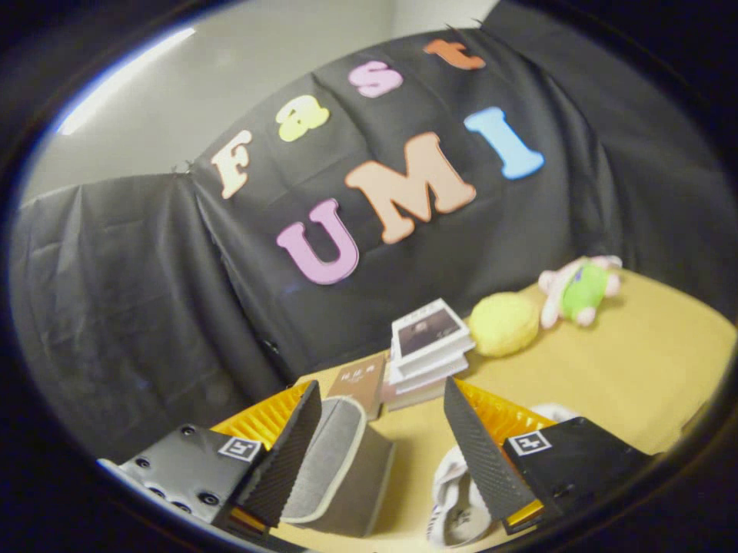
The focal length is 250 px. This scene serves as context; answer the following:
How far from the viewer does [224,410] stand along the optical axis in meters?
0.695

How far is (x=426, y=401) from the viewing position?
0.455 metres

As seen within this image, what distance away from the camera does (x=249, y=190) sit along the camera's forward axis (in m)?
0.947

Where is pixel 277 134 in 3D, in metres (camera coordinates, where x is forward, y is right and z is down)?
(0.839, -0.389, -0.676)

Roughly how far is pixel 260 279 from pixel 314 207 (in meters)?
0.423

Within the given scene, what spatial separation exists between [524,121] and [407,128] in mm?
426

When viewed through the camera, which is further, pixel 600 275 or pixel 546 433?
pixel 600 275

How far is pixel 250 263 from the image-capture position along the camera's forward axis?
1011 millimetres

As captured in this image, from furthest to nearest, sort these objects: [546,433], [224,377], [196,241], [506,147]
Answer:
[196,241], [224,377], [506,147], [546,433]

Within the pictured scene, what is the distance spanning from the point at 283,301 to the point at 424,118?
0.978 meters

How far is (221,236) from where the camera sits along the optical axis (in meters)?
0.997

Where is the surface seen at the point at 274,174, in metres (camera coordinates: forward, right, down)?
(0.896, -0.385, -0.473)

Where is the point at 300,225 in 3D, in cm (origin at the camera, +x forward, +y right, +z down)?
(92.7, -26.5, -22.6)

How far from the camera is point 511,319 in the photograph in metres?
0.444

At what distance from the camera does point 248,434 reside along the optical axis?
77mm

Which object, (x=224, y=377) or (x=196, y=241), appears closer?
(x=224, y=377)

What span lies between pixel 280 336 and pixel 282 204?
0.624 m

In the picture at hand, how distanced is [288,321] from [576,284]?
1031 mm

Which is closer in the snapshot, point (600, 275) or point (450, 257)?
point (600, 275)

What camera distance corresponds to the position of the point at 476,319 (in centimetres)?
52.4

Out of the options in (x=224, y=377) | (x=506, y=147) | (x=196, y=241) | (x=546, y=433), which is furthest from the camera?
(x=196, y=241)

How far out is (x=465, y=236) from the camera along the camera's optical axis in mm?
780

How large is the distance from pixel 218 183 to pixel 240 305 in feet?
2.228
